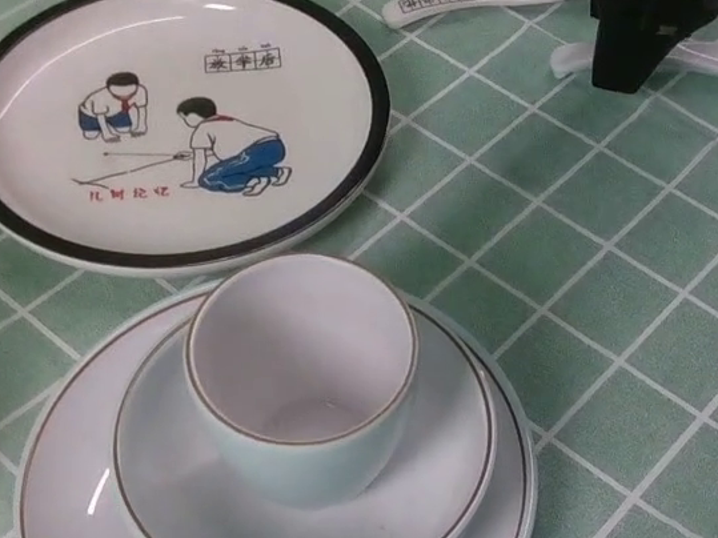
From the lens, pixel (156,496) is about 40cm away.
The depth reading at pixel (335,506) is 42cm.
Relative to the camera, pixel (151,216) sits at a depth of 53cm.
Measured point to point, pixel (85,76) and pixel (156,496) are 25cm apart.
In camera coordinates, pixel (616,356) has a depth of 48cm.
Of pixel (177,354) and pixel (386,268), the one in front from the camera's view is pixel (177,354).
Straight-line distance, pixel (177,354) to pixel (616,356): 18cm.
